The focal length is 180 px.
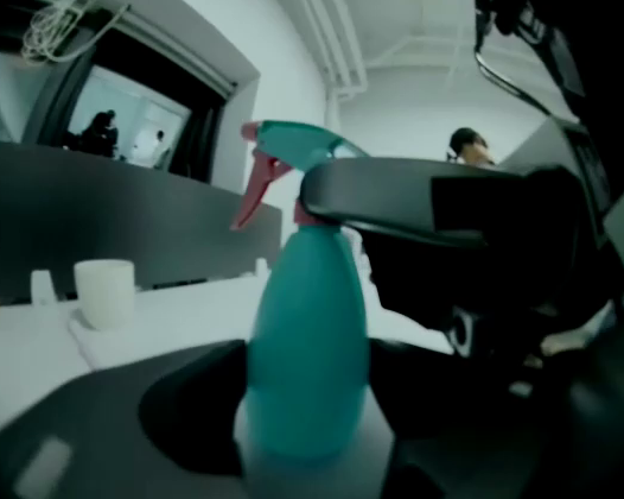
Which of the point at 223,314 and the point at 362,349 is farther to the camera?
the point at 223,314

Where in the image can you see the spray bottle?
(309,352)

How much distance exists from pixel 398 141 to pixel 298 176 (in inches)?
53.49

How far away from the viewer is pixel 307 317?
68 millimetres

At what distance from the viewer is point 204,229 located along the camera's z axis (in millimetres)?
392

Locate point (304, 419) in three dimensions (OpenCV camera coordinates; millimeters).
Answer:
(-3, 73, 59)

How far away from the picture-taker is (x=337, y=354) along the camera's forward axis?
66mm

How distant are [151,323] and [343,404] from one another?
0.261 m

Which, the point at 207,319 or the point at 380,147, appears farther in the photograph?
the point at 380,147

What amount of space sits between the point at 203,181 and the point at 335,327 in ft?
3.216

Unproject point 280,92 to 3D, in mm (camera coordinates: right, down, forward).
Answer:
(-186, -962, 885)

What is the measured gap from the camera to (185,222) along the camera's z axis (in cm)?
34.7

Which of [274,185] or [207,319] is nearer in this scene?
[207,319]

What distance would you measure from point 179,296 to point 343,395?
0.358 meters

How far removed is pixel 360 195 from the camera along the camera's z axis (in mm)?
63

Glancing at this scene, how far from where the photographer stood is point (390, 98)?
1.733m

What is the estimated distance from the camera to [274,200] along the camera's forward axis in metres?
0.955

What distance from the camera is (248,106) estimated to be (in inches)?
28.05
